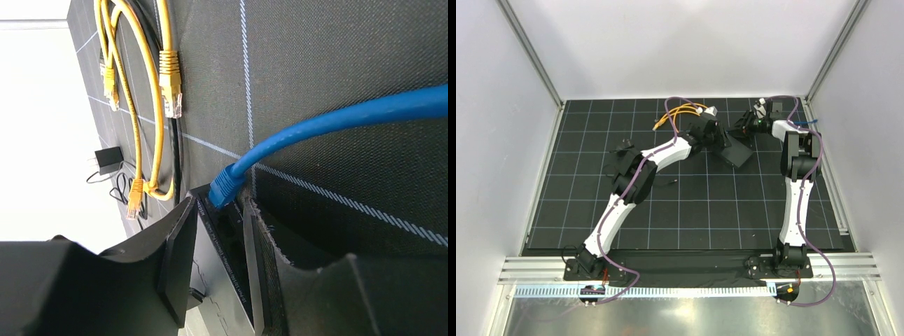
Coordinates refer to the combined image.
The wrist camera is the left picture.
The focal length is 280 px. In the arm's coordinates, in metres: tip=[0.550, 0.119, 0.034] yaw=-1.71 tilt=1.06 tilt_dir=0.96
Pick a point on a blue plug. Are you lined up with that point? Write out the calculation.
Blue plug: at (225, 187)
Spot straight below the gripper: (219, 200)
Offset right in the image ≈ 0.007 m
Offset up in the image ≈ 0.012 m
Image right, in the arm's axes = (cos(yaw), sin(yaw)) = (cos(-1.71), sin(-1.71)) = (-0.139, -0.990)
Image up, in the arm's axes = (-sin(yaw), cos(yaw)) = (0.990, -0.139)
Move = offset right * image right + offset up * image up = 0.007 * (-0.139, -0.990) + 0.012 * (0.990, -0.139) = (0.011, -0.009) m
Target = tip + move = (0.550, 0.119) + (0.011, -0.009) = (0.561, 0.110) m
Distance to move = sqrt(0.011^2 + (-0.009)^2) = 0.014 m
Lined up (within 0.02 m)? 0.014 < 0.02, so yes
